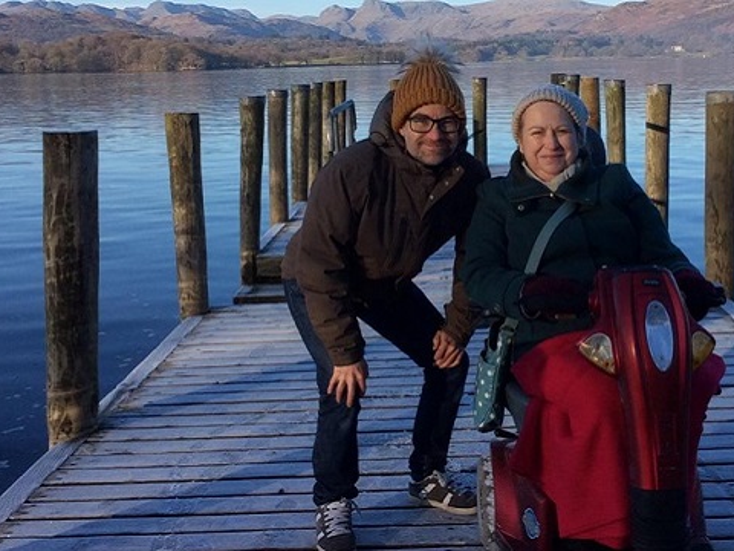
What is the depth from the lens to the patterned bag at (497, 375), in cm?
373.6
